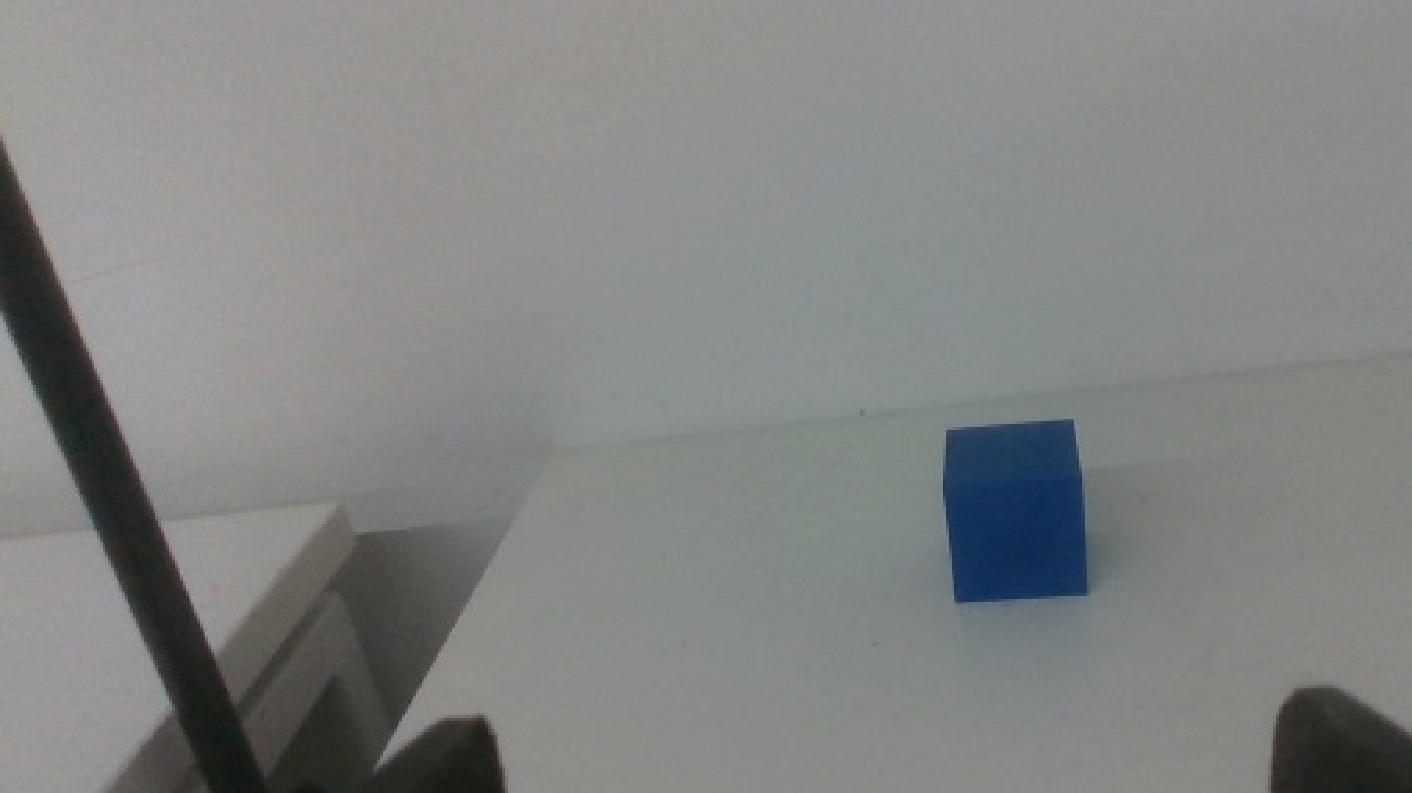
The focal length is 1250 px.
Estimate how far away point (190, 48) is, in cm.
59.1
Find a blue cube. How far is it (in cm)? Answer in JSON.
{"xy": [1019, 511], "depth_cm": 45.5}
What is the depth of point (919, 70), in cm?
58.3
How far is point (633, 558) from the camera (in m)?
0.56
